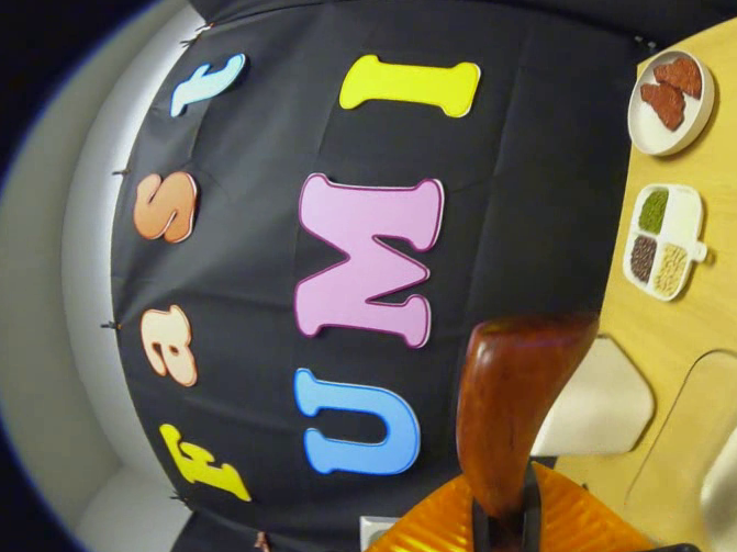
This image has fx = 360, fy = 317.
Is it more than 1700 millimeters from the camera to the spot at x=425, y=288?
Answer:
No.
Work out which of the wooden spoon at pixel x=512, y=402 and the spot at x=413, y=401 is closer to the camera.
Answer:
Between the wooden spoon at pixel x=512, y=402 and the spot at x=413, y=401, the lens is nearest to the wooden spoon at pixel x=512, y=402.
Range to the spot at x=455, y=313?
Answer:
From where the picture was taken, the spot at x=455, y=313 is about 689 millimeters away.
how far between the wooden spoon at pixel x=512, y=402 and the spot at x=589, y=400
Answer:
The distance from the wooden spoon at pixel x=512, y=402 to the spot at x=589, y=400 is 359 millimeters.
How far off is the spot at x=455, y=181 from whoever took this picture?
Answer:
The depth of the spot at x=455, y=181 is 643 millimeters.
